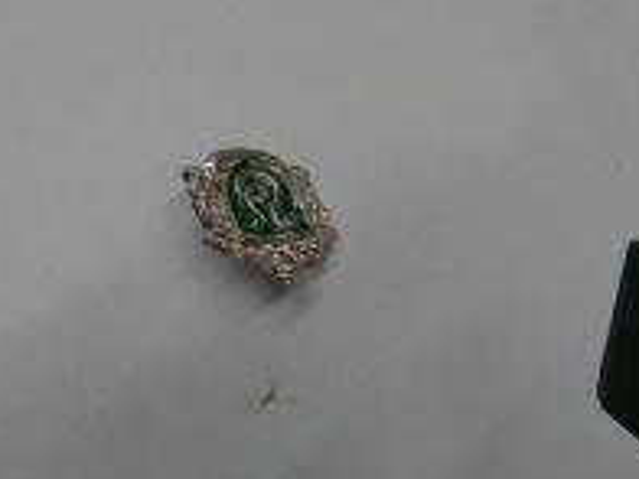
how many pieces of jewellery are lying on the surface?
There is one.
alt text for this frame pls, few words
Ornate green and silvery pin on a pale surface
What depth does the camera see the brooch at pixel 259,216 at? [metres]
About 0.171 m.
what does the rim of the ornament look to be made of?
Silvery metal
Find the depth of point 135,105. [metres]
About 0.197 m.
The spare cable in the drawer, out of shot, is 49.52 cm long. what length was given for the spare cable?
The spare cable is 49.52 cm long.
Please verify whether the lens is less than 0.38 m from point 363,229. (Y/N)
Y.
